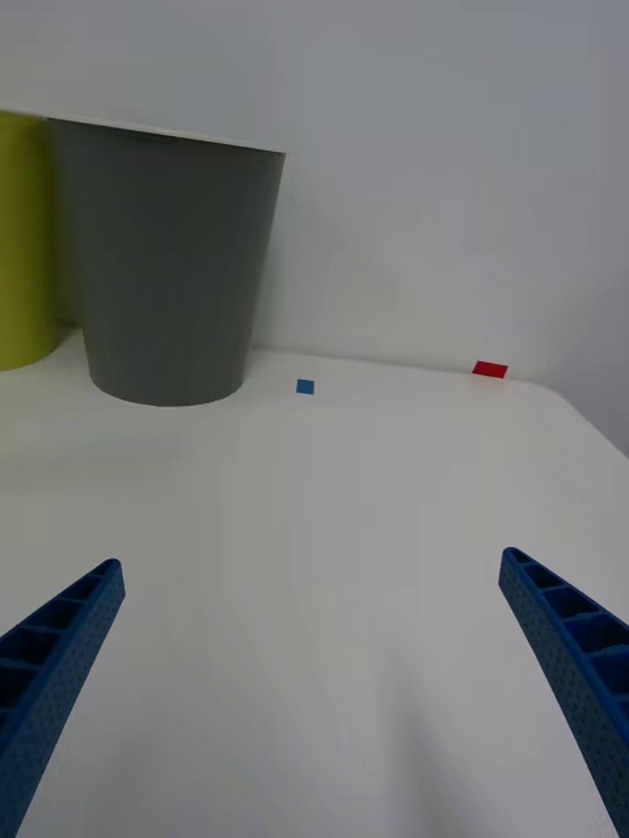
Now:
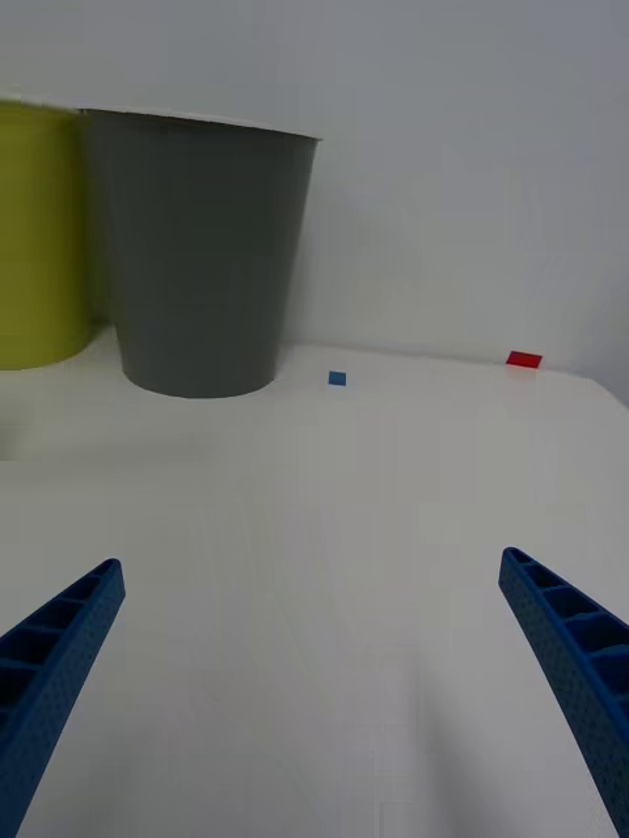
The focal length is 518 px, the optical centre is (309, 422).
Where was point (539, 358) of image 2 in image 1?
[504, 368]
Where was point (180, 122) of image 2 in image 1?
[148, 136]
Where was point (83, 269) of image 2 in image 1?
[51, 273]
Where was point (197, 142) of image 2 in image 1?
[165, 156]
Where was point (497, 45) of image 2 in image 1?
[464, 66]
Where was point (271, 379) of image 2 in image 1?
[240, 385]
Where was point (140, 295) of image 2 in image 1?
[108, 304]
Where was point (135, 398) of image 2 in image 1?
[102, 406]
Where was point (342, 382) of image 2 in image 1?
[310, 391]
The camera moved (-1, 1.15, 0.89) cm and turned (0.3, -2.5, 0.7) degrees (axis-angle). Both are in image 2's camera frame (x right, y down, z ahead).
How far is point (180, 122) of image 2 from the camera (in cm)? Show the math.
Same point in image 1: (148, 136)
Lens distortion: small
Without the rotation = (148, 136) rotated by (-0.3, 2.5, -0.7) degrees = (169, 145)
Parallax in y = 145 - 122 = 23 px
Pixels from centre = 145 - 422 = -277 px
Depth = (focal length × move down - pixels from centre × move ahead) / parallax = (518 × 1.15 - (-277) × 0.89) / 23 = (595.7 - (-246.53)) / 23 = 842.23 / 23 = 36.6 cm
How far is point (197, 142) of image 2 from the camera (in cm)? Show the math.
Same point in image 1: (165, 156)
Lens distortion: small
Without the rotation = (165, 156) rotated by (-0.3, 2.5, -0.7) degrees = (186, 164)
Parallax in y = 164 - 142 = 22 px
Pixels from centre = 164 - 422 = -258 px
Depth = (focal length × move down - pixels from centre × move ahead) / parallax = (518 × 1.15 - (-258) × 0.89) / 22 = (595.7 - (-229.62)) / 22 = 825.32 / 22 = 37.5 cm
